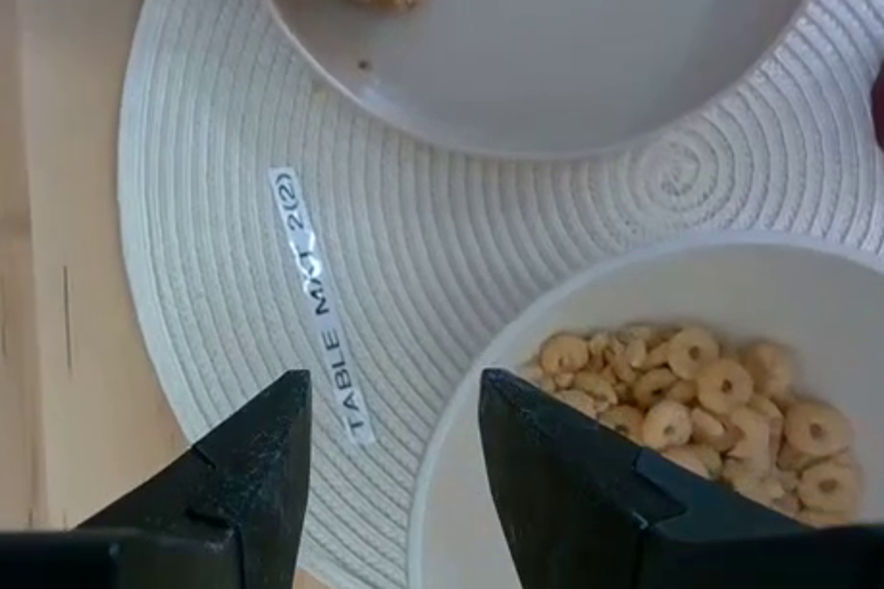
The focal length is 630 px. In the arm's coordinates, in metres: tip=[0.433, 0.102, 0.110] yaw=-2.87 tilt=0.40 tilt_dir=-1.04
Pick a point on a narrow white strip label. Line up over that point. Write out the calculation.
Narrow white strip label: pixel (318, 303)
Where the gripper would land: (416, 363)
Offset right in the picture: about -0.033 m
Offset up in the picture: about 0.020 m
Picture right, in the arm's axes = (cos(yaw), sin(yaw)) = (cos(-2.87), sin(-2.87)) = (-0.963, -0.268)
Picture up, in the arm's axes = (-sin(yaw), cos(yaw)) = (0.268, -0.963)
Move = offset right * picture right + offset up * picture up = -0.033 * (-0.963, -0.268) + 0.020 * (0.268, -0.963) = (0.037, -0.010) m
Target = tip + move = (0.433, 0.102) + (0.037, -0.010) = (0.470, 0.092) m
Distance to move = sqrt(0.037^2 + (-0.010)^2) = 0.038 m
Already lined up (within 0.02 m)? 0.038 >= 0.02, so no
